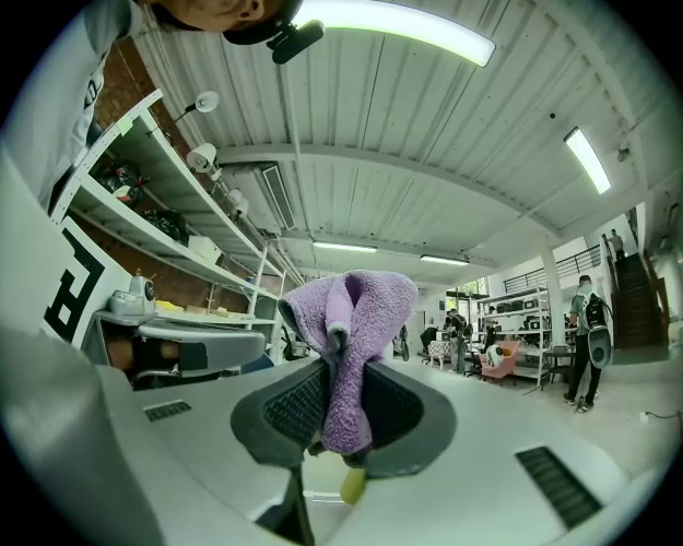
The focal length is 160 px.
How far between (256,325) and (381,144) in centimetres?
347.6

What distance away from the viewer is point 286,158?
5.264 ft

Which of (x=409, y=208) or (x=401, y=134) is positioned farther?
(x=409, y=208)

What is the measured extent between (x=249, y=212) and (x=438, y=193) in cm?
294.9

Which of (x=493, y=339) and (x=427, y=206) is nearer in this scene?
(x=427, y=206)

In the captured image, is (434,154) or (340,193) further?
(340,193)

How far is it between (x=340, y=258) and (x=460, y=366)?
436.5cm

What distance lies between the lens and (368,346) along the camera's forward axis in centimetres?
9.3

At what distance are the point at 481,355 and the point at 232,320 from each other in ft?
14.273

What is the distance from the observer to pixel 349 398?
8.4cm

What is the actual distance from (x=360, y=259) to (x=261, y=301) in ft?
9.138

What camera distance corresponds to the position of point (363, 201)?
2498 mm

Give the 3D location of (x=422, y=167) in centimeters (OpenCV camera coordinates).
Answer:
(94.1, -124.5, 161.4)

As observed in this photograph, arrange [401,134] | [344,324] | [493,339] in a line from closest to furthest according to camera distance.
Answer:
[344,324]
[401,134]
[493,339]

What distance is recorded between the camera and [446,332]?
157.95 inches

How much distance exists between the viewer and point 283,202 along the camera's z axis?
227.6 cm

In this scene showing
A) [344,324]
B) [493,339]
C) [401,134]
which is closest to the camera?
[344,324]

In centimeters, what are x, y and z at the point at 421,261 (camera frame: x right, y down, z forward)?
(219.0, -31.8, 422.5)

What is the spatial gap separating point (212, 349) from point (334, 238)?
353.7 cm

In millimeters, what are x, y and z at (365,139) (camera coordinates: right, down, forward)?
(253, -1469, 1498)

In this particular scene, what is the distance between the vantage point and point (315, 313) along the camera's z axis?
101 millimetres

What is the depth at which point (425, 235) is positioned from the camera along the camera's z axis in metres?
3.145

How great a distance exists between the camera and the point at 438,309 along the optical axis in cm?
523.4
